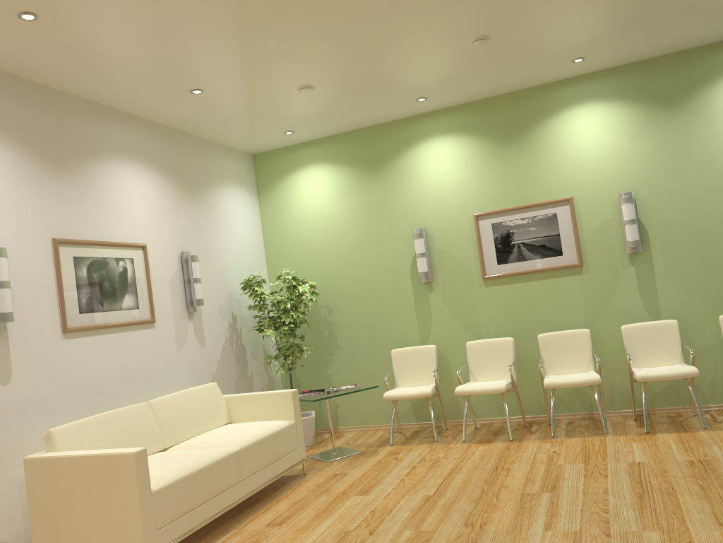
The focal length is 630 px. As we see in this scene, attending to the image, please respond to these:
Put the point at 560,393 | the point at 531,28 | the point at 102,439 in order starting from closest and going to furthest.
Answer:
the point at 102,439
the point at 531,28
the point at 560,393

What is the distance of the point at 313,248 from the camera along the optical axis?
7.23 m

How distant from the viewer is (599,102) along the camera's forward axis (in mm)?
6128

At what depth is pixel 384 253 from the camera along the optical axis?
6922mm

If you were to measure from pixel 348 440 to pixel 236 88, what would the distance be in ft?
12.1

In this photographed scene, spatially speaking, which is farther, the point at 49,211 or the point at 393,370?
the point at 393,370

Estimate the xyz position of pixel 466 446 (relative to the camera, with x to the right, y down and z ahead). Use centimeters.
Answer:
(95, 158, 568)

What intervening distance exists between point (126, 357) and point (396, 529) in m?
2.62

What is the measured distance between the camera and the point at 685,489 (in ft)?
12.7

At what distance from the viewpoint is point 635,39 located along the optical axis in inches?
213

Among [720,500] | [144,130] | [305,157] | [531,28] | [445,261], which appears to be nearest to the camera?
[720,500]

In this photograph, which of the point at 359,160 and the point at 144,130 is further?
the point at 359,160

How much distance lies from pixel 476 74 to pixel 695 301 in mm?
2923

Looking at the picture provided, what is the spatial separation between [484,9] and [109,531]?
4.18 metres

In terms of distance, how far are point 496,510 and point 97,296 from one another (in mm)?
3332

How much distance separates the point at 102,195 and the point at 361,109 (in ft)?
8.70

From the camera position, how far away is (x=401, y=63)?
17.2 feet

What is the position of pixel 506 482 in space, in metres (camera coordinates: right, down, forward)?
(1.04, 1.51, 4.49)

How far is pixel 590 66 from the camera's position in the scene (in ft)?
19.6

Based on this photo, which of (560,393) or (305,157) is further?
(305,157)

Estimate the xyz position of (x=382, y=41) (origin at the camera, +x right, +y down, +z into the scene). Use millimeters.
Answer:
(158, -1742, 4747)

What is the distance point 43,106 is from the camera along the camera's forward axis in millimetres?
4672

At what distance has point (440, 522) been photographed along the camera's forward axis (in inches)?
153
